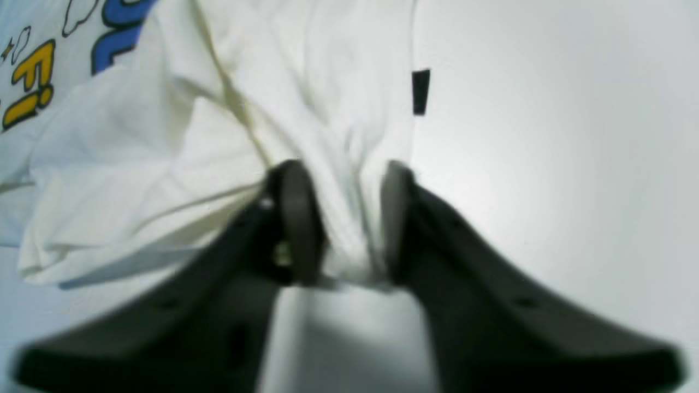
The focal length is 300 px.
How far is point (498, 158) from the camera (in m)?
0.110
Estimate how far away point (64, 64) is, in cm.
21.0
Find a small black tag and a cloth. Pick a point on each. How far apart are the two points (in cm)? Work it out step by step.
Small black tag: pixel (421, 75), depth ≈ 11.6 cm
Cloth: pixel (260, 82), depth ≈ 11.3 cm
Gap across the image ≈ 6.2 cm
Depth gap = 11.6 - 11.3 = 0.3 cm
Distance = sqrt(gap across the image^2 + depth gap^2) = sqrt(6.2^2 + 0.3^2) = 6.2 cm
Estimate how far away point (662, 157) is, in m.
0.094
